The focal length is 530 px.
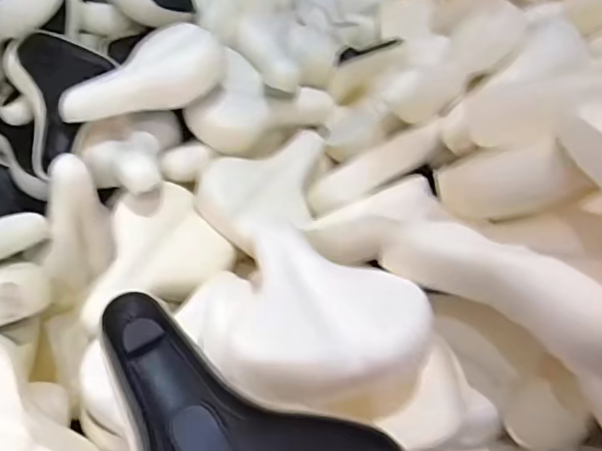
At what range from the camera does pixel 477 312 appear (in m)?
0.603

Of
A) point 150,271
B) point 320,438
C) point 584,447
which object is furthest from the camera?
point 150,271

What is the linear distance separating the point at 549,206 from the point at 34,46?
0.716 metres

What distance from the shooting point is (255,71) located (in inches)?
35.79

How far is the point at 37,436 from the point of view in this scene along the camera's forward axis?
0.579 m

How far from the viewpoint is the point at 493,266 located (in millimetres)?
507

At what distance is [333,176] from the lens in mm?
804

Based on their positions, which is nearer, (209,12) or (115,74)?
(115,74)

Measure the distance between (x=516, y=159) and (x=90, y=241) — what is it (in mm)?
597

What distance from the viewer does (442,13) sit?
127.8 centimetres

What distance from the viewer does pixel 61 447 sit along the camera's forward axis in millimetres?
593

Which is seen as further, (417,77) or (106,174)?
(417,77)

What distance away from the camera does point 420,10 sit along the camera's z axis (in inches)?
52.13

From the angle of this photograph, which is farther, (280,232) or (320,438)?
(280,232)

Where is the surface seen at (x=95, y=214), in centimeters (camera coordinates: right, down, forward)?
(-32.1, -1.8, 79.5)

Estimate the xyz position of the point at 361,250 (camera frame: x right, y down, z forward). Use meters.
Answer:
(0.067, 0.029, 0.646)

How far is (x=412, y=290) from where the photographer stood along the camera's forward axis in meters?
0.526

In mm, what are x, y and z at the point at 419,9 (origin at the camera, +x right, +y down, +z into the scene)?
(266, -508, 1326)

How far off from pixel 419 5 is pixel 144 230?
93.4 centimetres

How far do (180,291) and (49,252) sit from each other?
0.727 feet

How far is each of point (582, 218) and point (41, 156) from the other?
2.231 feet

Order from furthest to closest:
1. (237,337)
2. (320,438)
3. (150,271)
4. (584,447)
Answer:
(150,271) > (584,447) > (237,337) > (320,438)

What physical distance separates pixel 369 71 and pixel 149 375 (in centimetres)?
83.0
